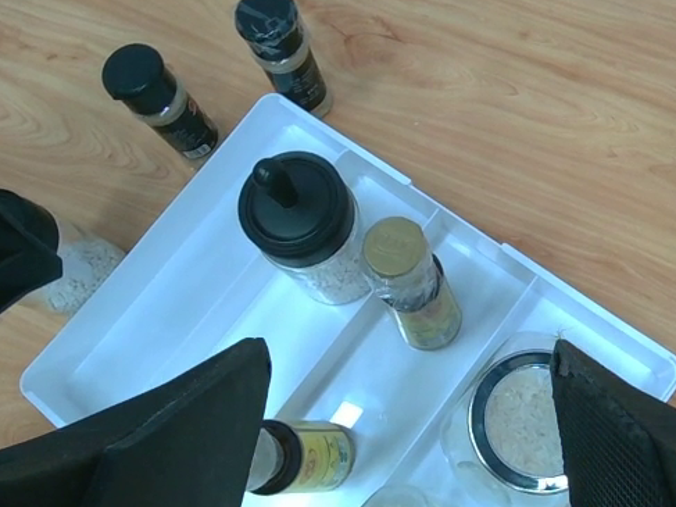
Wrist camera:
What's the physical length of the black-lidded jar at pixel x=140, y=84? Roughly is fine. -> ~94 mm
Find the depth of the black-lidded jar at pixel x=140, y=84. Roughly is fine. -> ~376 mm
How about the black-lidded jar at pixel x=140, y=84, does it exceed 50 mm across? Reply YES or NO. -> NO
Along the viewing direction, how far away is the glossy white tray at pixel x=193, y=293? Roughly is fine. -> ~442 mm
